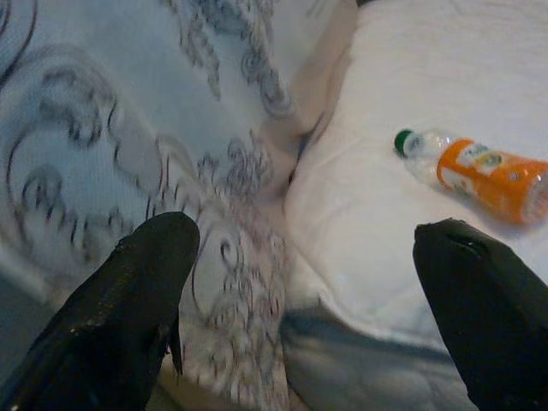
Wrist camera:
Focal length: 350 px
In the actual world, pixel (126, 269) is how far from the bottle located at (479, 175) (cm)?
about 35.3 cm

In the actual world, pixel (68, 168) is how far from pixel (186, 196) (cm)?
about 7.9 cm

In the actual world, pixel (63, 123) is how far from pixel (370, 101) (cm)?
about 51.7 cm

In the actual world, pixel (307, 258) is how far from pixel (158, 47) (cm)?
about 23.6 cm

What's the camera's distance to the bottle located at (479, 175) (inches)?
about 13.4 in

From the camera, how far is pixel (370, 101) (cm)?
about 59.9 cm

